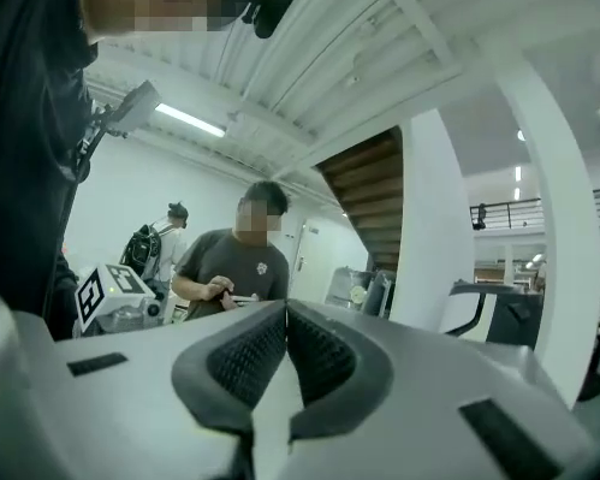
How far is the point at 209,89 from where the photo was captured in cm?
136.2

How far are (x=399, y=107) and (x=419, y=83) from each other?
9.90 inches

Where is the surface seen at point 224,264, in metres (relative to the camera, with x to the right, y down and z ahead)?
(-0.316, 0.106, 0.727)

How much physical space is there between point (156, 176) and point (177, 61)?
81.36 inches

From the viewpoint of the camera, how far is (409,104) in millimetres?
1092

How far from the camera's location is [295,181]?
3128mm

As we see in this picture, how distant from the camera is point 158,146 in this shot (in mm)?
2386

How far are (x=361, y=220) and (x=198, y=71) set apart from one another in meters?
2.875

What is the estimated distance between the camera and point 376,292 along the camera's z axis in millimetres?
1135

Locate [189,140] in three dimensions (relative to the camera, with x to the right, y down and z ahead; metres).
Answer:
(-1.961, -1.734, 2.567)

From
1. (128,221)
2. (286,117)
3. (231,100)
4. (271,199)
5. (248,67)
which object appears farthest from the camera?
(128,221)

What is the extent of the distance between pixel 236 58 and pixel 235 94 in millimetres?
434

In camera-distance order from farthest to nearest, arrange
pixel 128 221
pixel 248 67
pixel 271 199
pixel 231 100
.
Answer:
pixel 128 221 > pixel 231 100 > pixel 248 67 > pixel 271 199

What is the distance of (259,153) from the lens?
266.9 centimetres

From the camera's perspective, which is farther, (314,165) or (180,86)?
(314,165)

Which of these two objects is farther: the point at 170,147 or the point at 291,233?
the point at 291,233

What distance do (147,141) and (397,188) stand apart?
3.981 m

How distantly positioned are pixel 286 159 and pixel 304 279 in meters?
2.388

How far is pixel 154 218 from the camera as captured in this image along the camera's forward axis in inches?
99.58

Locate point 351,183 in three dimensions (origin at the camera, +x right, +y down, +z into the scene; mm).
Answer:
(756, -801, 2487)

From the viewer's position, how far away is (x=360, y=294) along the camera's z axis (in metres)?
1.235

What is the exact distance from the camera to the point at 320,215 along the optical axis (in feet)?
13.085

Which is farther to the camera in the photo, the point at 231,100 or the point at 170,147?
the point at 170,147
